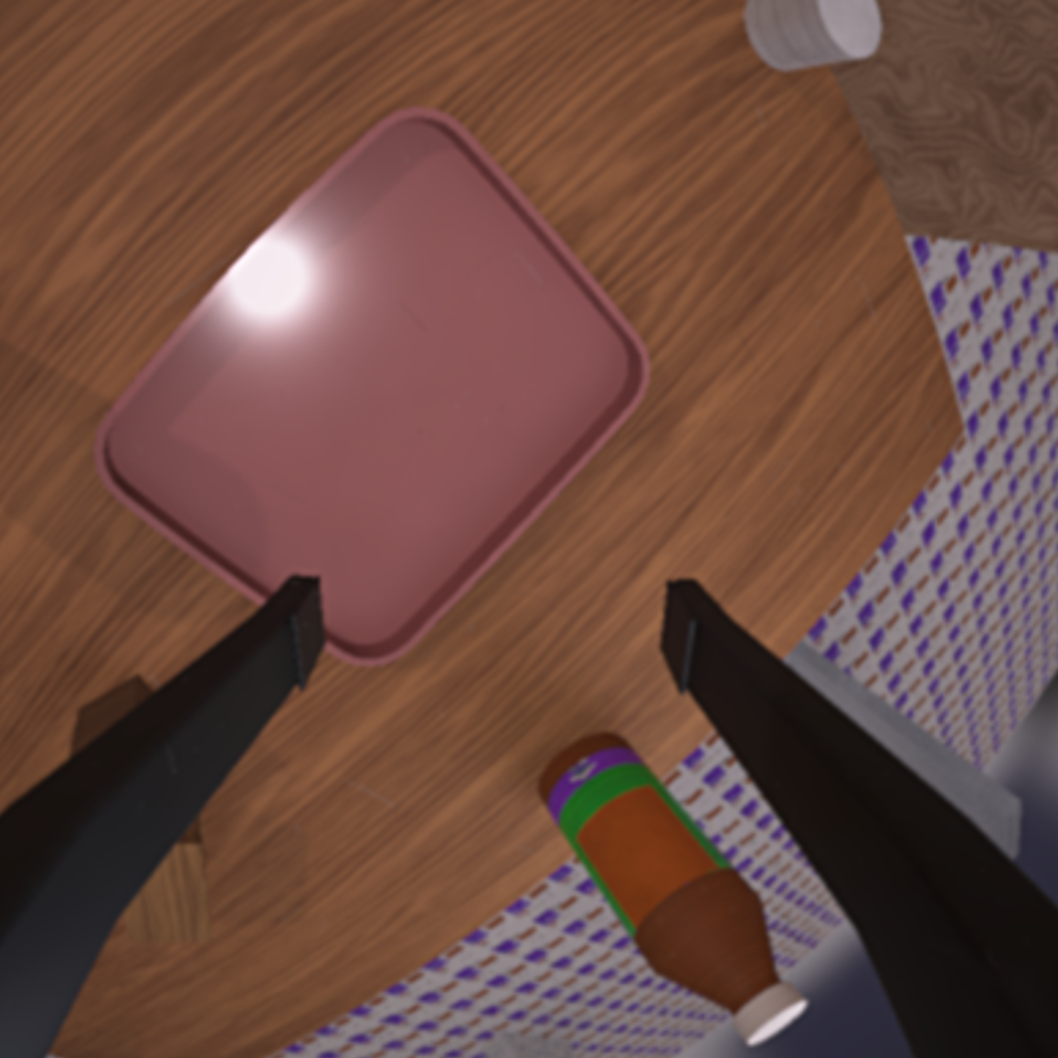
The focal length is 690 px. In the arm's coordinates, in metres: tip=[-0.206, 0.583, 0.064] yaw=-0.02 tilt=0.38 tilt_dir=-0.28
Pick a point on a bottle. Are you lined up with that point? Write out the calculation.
Bottle: pixel (667, 883)
Going straight down, the gripper lands at: (355, 421)
Gap right in the image ≈ 0.100 m
Gap up in the image ≈ -0.192 m
Image right, in the arm's axes = (cos(yaw), sin(yaw)) = (cos(-0.02), sin(-0.02)) = (1.000, -0.020)
Image up, in the arm's axes = (-sin(yaw), cos(yaw)) = (0.020, 1.000)
Move = gap right × image right + gap up × image up = 0.100 × (1.000, -0.020) + (-0.192) × (0.020, 1.000) = (0.096, -0.194) m
Goal = tip + move = (-0.206, 0.583) + (0.096, -0.194) = (-0.110, 0.389) m
Length of the move = √(0.096² + (-0.194)²) = 0.216 m
Lined up (within 0.02 m)? 0.216 ≥ 0.02, so no
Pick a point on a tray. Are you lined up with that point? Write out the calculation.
Tray: pixel (379, 390)
Going straight down, the gripper lands at: (355, 421)
Gap right in the image ≈ 0.010 m
Gap up in the image ≈ 0.011 m
Image right, in the arm's axes = (cos(yaw), sin(yaw)) = (cos(-0.02), sin(-0.02)) = (1.000, -0.020)
Image up, in the arm's axes = (-sin(yaw), cos(yaw)) = (0.020, 1.000)
Move = gap right × image right + gap up × image up = 0.010 × (1.000, -0.020) + 0.011 × (0.020, 1.000) = (0.010, 0.011) m
Goal = tip + move = (-0.206, 0.583) + (0.010, 0.011) = (-0.196, 0.594) m
Length of the move = √(0.010² + 0.011²) = 0.015 m
Lined up (within 0.02 m)? 0.015 < 0.02, so yes
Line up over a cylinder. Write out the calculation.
Cylinder: pixel (812, 20)
Going straight down, the gripper lands at: (355, 421)
Gap right in the image ≈ 0.186 m
Gap up in the image ≈ 0.169 m
Image right, in the arm's axes = (cos(yaw), sin(yaw)) = (cos(-0.02), sin(-0.02)) = (1.000, -0.020)
Image up, in the arm's axes = (-sin(yaw), cos(yaw)) = (0.020, 1.000)
Move = gap right × image right + gap up × image up = 0.186 × (1.000, -0.020) + 0.169 × (0.020, 1.000) = (0.189, 0.165) m
Goal = tip + move = (-0.206, 0.583) + (0.189, 0.165) = (-0.017, 0.748) m
Length of the move = √(0.189² + 0.165²) = 0.251 m
Already lined up (within 0.02 m)? 0.251 ≥ 0.02, so no
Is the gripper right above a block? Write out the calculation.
Block: pixel (174, 897)
Going straight down, the gripper lands at: (355, 421)
Gap right in the image ≈ -0.113 m
Gap up in the image ≈ -0.205 m
Image right, in the arm's axes = (cos(yaw), sin(yaw)) = (cos(-0.02), sin(-0.02)) = (1.000, -0.020)
Image up, in the arm's axes = (-sin(yaw), cos(yaw)) = (0.020, 1.000)
Move = gap right × image right + gap up × image up = -0.113 × (1.000, -0.020) + (-0.205) × (0.020, 1.000) = (-0.117, -0.203) m
Goal = tip + move = (-0.206, 0.583) + (-0.117, -0.203) = (-0.323, 0.380) m
Length of the move = √((-0.117)² + (-0.203)²) = 0.234 m
Lined up (within 0.02 m)? 0.234 ≥ 0.02, so no
